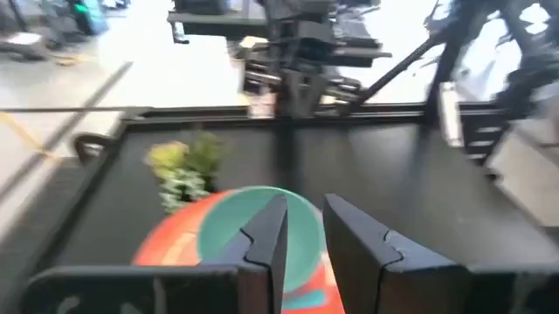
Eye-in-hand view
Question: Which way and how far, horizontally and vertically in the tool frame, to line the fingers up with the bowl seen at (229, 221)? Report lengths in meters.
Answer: You'd move 0.079 meters left and 0.146 meters down.

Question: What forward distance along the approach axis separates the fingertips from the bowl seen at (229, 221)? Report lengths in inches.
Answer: I'd say 8.8 inches.

